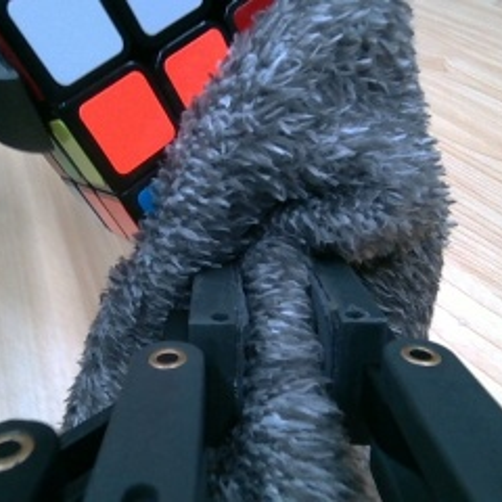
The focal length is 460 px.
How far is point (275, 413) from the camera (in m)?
0.08
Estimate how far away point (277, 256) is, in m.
0.09
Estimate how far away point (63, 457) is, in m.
0.06
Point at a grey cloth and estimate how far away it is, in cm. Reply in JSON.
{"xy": [310, 197], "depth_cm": 9.4}
